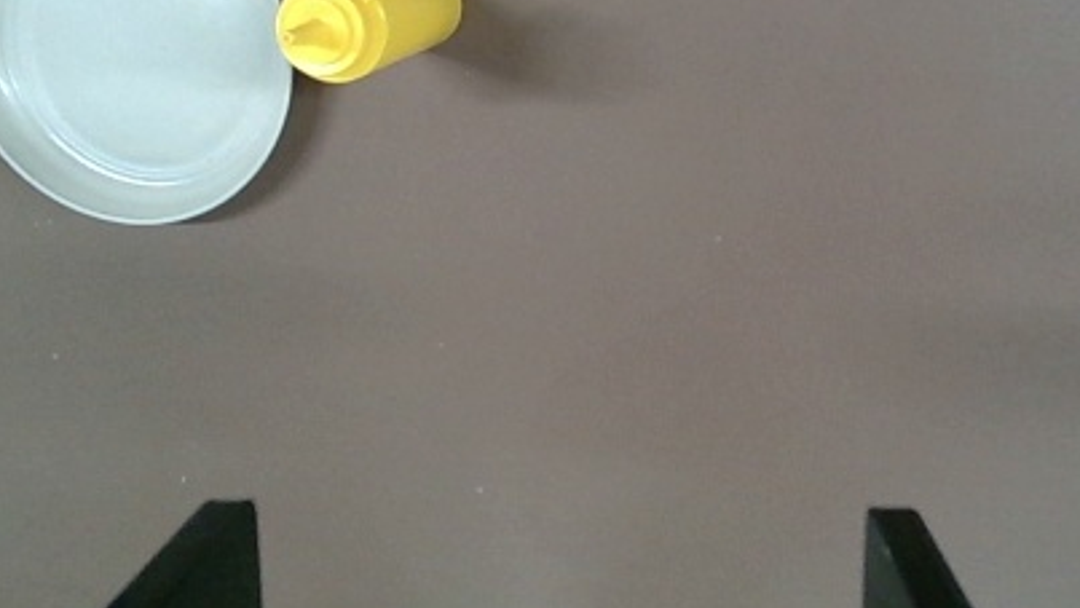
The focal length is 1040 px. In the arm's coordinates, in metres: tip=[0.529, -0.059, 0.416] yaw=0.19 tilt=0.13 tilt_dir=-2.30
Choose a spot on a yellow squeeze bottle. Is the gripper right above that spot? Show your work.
Yellow squeeze bottle: pixel (379, 17)
Spot straight below the gripper: (689, 117)
Error right in the picture ≈ -0.125 m
Error up in the picture ≈ 0.064 m
Picture right, in the arm's axes = (cos(yaw), sin(yaw)) = (cos(0.19), sin(0.19)) = (0.982, 0.189)
Picture up, in the arm's axes = (-sin(yaw), cos(yaw)) = (-0.189, 0.982)
Move = error right * picture right + error up * picture up = -0.125 * (0.982, 0.189) + 0.064 * (-0.189, 0.982) = (-0.135, 0.039) m
Goal = tip + move = (0.529, -0.059) + (-0.135, 0.039) = (0.394, -0.020) m
Length of the move = sqrt((-0.135)^2 + 0.039^2) = 0.141 m
Lined up (within 0.02 m)? 0.141 >= 0.02, so no
